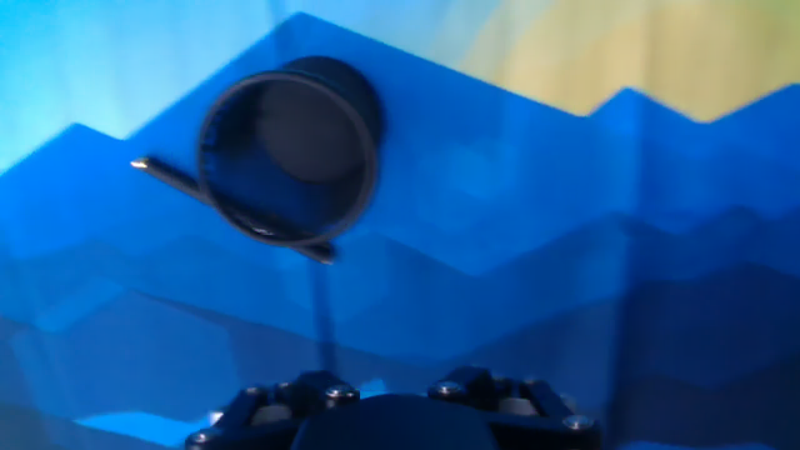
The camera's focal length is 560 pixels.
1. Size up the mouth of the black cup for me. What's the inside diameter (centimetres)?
~8.4 centimeters
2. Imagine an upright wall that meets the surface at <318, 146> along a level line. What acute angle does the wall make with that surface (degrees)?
~89°
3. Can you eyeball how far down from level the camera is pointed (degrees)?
~68°
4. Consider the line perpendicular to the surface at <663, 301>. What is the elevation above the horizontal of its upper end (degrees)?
~90°
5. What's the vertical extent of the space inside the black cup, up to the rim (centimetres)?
~9.0 centimeters
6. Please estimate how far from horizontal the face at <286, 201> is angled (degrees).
~88°
